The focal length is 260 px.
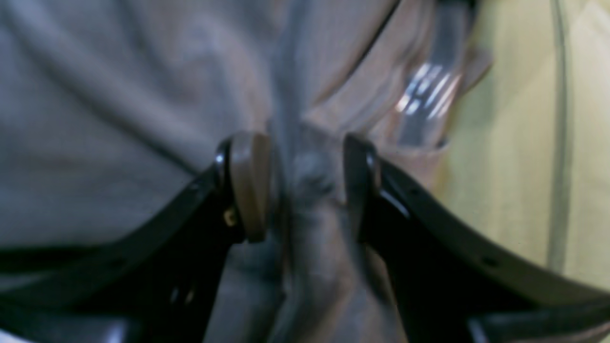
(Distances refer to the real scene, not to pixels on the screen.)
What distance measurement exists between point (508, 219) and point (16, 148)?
0.285 meters

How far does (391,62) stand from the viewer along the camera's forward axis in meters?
0.177

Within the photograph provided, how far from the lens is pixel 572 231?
6.91 inches

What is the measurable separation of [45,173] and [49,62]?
0.062 m

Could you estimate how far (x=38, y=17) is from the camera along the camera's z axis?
142 millimetres

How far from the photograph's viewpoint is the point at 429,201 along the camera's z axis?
0.243 feet

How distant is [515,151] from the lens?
18.3 cm

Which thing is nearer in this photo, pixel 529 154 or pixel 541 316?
pixel 541 316

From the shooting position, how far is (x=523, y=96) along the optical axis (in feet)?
0.636

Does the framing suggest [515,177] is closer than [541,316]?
No

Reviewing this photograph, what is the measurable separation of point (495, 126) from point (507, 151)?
1.9cm

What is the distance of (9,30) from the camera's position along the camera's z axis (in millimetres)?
139

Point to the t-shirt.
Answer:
(119, 119)

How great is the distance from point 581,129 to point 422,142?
0.458 ft

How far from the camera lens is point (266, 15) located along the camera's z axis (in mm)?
174

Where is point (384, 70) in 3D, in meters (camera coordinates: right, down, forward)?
(0.053, -0.068, 0.174)

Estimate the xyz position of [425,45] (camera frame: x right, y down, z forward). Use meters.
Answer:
(0.087, -0.091, 0.189)

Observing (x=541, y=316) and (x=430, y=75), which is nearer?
(x=541, y=316)
